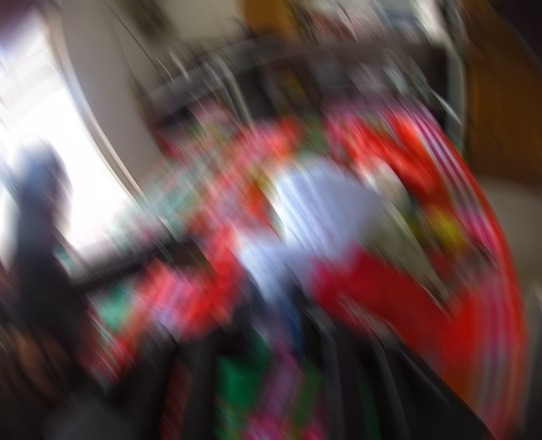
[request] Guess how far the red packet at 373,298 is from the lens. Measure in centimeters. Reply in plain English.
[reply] Close to 12.5 cm.
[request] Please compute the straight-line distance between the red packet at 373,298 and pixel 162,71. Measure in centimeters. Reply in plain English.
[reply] Approximately 168.4 cm.
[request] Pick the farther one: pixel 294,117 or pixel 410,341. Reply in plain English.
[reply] That's pixel 294,117.
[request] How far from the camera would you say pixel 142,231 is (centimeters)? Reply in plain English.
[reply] Approximately 30.3 cm.
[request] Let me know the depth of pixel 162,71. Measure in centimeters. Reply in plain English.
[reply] The camera is 101.7 cm from pixel 162,71.
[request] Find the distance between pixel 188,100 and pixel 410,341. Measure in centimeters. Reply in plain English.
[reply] I get 142.3 cm.
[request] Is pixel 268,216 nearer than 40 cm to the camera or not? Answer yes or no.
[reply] yes
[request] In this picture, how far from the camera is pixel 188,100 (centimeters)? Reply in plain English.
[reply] Pixel 188,100 sits about 105.4 cm away.
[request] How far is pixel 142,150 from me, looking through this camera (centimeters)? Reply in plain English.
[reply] Somewhere near 115.2 cm.
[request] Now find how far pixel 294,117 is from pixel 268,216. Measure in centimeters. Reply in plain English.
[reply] Somewhere around 114.7 cm.
